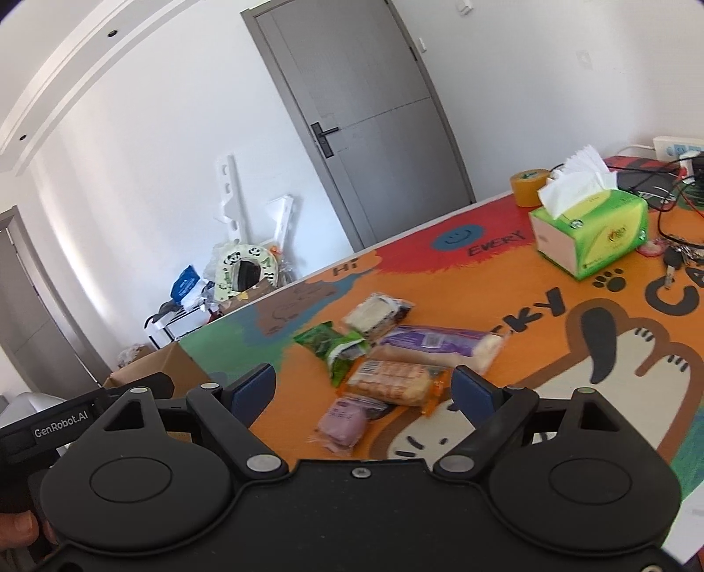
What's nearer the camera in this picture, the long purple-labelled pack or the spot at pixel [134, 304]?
long purple-labelled pack
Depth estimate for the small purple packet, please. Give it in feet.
0.8
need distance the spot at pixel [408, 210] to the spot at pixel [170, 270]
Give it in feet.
5.4
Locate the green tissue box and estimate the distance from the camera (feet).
[590, 233], 0.9 feet
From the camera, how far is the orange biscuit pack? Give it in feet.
0.9
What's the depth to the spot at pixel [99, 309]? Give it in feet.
6.9
